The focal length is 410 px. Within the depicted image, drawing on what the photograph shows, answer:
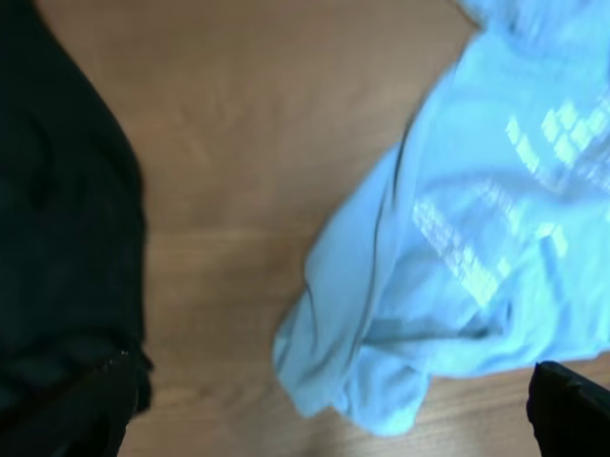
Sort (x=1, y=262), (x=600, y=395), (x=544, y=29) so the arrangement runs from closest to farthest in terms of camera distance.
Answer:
(x=600, y=395) < (x=544, y=29) < (x=1, y=262)

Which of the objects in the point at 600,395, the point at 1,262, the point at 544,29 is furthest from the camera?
the point at 1,262

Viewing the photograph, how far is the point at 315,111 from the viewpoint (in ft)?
1.336

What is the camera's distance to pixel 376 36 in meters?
0.397

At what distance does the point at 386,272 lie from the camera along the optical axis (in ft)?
1.326

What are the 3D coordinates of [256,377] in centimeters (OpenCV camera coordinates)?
(-4.9, 15.3, 42.6)

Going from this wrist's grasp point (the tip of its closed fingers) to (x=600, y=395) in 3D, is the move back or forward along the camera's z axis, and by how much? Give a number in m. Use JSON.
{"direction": "back", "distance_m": 0.025}

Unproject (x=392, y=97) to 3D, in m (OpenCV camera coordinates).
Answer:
(0.085, -0.128, 0.397)

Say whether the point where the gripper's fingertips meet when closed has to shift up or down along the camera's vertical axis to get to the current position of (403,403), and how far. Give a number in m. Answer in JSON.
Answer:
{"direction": "down", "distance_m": 0.140}

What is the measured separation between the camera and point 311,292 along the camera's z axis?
41.5cm

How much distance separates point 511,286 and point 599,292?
0.278 feet

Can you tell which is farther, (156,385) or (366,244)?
(156,385)

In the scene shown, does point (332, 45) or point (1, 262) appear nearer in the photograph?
point (332, 45)

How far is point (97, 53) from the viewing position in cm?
43.3

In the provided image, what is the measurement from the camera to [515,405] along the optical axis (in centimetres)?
39.4

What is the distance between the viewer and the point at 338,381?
1.362ft

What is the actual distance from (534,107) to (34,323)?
53.7cm

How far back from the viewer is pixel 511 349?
391 mm

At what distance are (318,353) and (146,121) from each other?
29.2 cm

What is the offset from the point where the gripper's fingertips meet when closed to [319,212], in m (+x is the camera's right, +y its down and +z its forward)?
(0.009, -0.050, 0.316)

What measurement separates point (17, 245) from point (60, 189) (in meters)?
0.076

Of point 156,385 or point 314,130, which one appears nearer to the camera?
point 314,130

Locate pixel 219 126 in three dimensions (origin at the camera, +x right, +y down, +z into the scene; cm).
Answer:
(-8.5, -10.2, 42.0)

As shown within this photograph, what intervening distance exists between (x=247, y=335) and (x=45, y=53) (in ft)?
1.138

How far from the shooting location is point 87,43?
1.423 ft

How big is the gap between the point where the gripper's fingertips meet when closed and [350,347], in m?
0.331

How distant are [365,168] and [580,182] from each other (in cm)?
20.8
